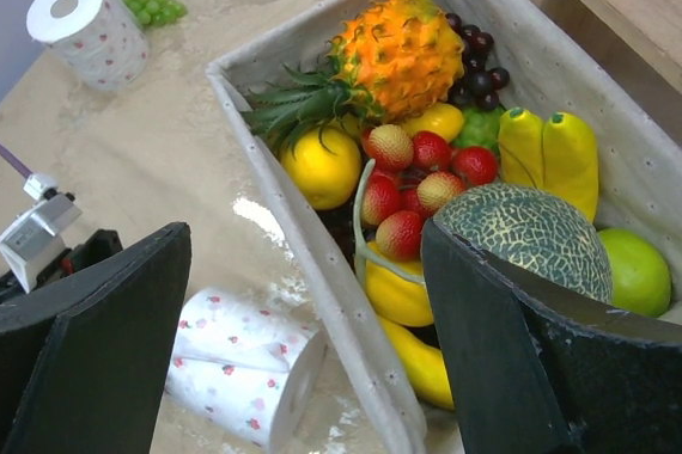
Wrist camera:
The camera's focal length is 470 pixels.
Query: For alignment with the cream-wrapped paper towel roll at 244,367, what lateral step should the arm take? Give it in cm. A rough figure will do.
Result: Something like 5 centimetres to the left.
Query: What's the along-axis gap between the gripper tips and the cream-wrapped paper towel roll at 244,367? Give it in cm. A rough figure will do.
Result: 4 centimetres more.
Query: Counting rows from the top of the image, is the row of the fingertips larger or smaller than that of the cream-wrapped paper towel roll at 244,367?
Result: The row number is smaller for the fingertips.
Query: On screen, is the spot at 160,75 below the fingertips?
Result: No.
